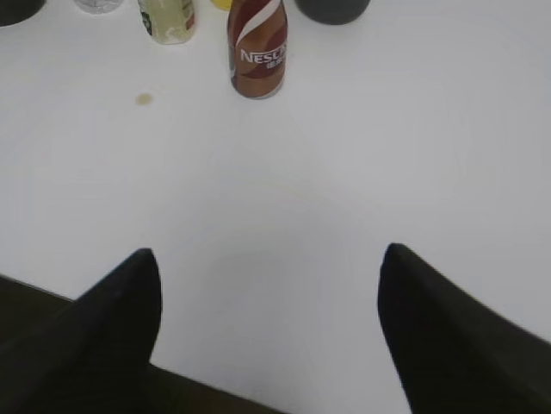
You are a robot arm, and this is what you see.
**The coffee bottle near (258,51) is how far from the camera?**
37.8 centimeters

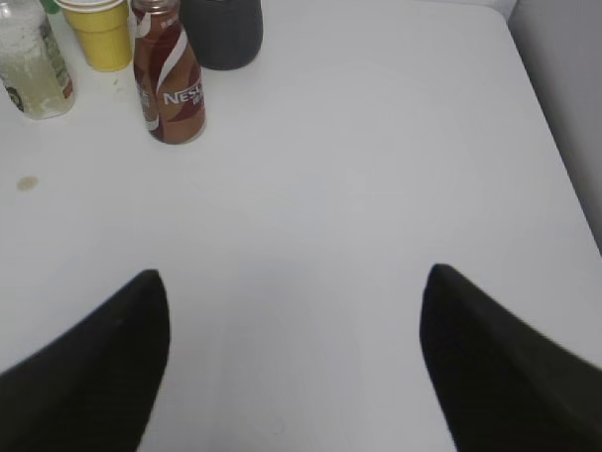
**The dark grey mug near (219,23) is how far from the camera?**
47.6 centimeters

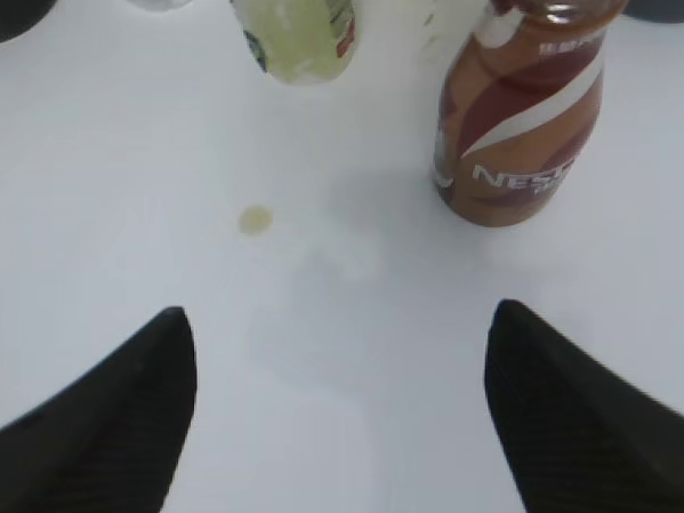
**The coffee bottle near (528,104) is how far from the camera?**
16.9 centimeters

